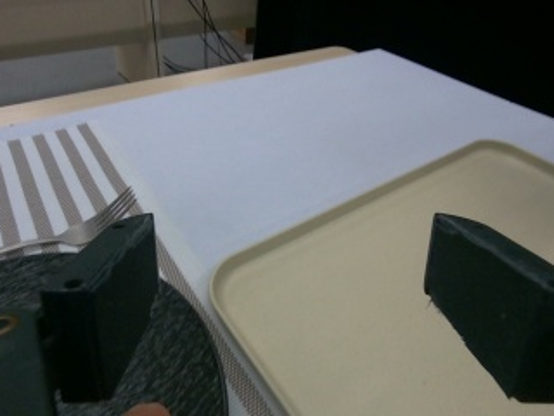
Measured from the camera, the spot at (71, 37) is 1.364m away.
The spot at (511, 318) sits 0.073m from the camera.
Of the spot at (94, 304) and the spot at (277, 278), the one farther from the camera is the spot at (277, 278).
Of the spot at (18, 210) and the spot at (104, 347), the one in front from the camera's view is the spot at (104, 347).
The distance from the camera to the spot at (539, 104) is 0.908m.
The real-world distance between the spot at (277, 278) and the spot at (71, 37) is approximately 1.500m.
